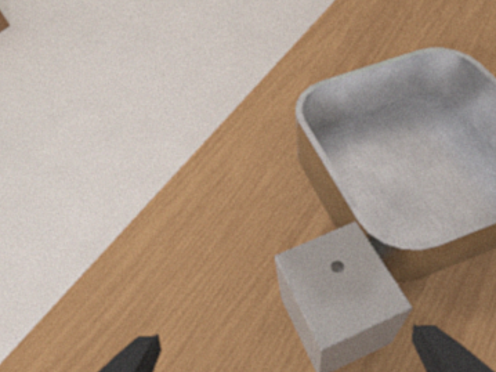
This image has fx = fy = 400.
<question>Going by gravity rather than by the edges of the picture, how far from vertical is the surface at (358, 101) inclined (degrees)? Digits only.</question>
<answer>0</answer>
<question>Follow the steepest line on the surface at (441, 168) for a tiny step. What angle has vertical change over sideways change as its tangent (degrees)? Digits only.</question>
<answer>0</answer>
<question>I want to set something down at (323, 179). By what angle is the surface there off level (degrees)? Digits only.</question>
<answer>89</answer>
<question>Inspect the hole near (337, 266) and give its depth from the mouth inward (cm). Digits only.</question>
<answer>0.4</answer>
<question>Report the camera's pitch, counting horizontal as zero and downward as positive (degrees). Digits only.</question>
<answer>52</answer>
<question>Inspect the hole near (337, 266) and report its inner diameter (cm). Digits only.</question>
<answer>0.8</answer>
